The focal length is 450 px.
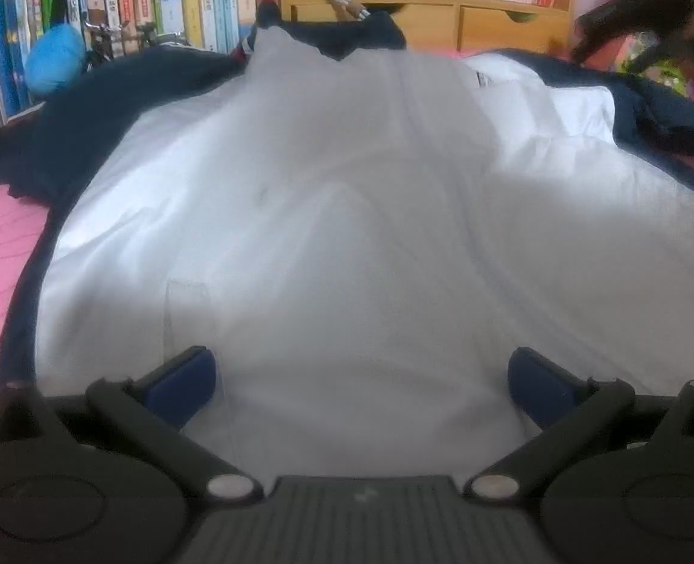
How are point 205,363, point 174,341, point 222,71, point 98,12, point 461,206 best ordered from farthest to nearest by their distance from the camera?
point 98,12
point 222,71
point 461,206
point 174,341
point 205,363

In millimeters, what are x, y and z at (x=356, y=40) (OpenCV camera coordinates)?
(8, -246, 414)

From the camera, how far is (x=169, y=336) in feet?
0.515

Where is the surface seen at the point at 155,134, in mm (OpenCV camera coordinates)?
(-107, -79, 224)

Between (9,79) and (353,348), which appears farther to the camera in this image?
(9,79)

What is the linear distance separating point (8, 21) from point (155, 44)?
0.593 ft

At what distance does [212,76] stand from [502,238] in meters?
0.255

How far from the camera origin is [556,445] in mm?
70

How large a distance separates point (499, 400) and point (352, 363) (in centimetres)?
5.2

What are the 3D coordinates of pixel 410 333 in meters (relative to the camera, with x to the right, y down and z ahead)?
(0.023, 0.019, 0.164)

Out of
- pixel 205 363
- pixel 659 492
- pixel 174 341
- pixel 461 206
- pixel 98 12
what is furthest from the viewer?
pixel 98 12

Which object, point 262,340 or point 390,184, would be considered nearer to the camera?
point 262,340

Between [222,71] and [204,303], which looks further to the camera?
[222,71]

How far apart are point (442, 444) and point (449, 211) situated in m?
0.130

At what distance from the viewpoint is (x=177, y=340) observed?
0.514 feet

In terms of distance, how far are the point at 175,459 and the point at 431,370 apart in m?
0.100

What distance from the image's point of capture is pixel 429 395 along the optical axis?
144mm

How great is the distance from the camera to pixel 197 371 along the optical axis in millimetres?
125

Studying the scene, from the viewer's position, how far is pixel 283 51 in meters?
0.326

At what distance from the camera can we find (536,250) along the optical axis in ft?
0.665

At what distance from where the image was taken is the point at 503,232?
21.3 centimetres

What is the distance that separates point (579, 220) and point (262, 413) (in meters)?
0.188

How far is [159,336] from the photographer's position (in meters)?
0.155
